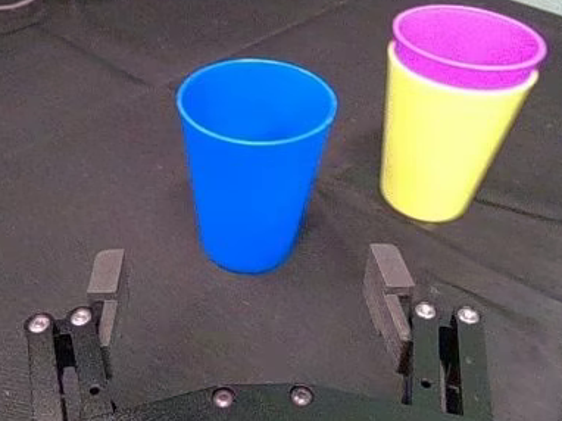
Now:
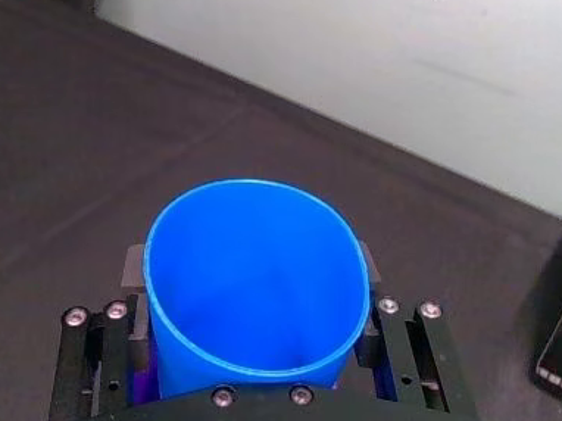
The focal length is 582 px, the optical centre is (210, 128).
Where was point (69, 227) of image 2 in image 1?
[265, 40]
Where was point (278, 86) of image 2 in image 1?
hidden
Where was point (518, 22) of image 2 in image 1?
out of view
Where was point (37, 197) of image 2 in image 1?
[234, 23]
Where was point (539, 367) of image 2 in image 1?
out of view
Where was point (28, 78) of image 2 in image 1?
out of view
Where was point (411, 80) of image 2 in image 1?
out of view
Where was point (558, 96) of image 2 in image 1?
out of view
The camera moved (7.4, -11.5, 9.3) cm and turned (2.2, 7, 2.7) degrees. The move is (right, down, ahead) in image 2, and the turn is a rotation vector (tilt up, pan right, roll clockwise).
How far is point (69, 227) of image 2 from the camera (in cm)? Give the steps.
Match in image 1: (265, 40)
Lens distortion: small
Corrected for the turn = (265, 40) rotated by (-2.2, -7, -2.7) degrees = (190, 62)
Disparity in y = 62 - 227 = -165 px
Pixels from centre = 62 - 128 = -66 px
Depth = (focal length · move down - pixels from centre · move ahead) / disparity = (582 · (-11.5) - (-66) · 9.3) / (-165) = (-6693 - (-613.8)) / (-165) = -6079.2 / (-165) = 36.8 cm
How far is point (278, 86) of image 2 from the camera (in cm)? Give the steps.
Match in image 1: hidden, so can't triangulate
Depth ≈ 87.7 cm
